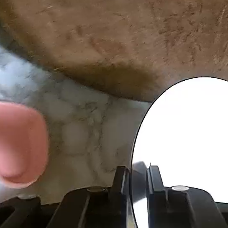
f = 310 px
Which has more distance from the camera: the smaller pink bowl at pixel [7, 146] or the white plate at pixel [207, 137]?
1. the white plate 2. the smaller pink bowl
2.
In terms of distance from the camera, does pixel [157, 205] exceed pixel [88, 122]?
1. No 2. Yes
1.
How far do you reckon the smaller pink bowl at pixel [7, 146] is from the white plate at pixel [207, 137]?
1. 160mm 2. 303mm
1.
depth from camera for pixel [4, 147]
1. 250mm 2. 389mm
1.
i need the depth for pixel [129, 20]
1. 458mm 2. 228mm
2.
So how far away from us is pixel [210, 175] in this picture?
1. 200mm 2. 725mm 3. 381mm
1.
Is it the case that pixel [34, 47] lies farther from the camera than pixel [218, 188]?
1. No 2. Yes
2.
